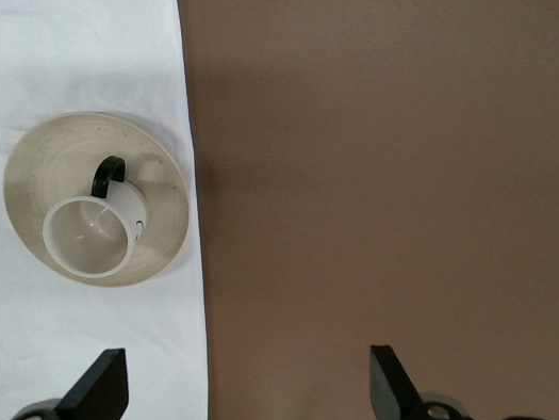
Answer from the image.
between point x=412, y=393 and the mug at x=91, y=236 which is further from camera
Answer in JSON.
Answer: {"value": "mug at x=91, y=236"}
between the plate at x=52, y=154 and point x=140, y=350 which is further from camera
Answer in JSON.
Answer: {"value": "point x=140, y=350"}
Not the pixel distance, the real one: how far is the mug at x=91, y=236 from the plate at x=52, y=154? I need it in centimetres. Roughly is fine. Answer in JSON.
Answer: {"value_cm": 11}
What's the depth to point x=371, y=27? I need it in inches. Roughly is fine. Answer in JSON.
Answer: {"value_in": 18}
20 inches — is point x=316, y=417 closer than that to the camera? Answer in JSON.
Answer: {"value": false}
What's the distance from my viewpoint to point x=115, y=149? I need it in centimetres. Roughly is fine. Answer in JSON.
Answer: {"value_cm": 49}
